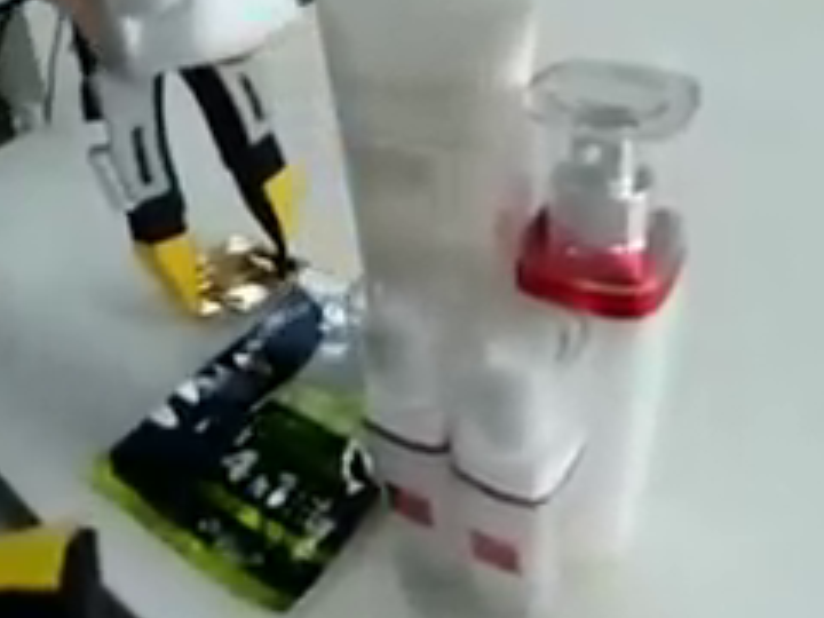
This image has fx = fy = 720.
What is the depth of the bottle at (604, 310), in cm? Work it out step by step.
True span ≈ 3.2 cm
Edge pixels: (540, 306), (674, 316)
Span in the image = √((674 - 540)² + (316 - 306)²) = 134 px
Depth = focal length × true span / span in the image = 720 × 3.2 / 134 = 17.2 cm
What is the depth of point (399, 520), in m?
0.201
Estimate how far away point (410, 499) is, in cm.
19.1
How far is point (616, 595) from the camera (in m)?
0.215
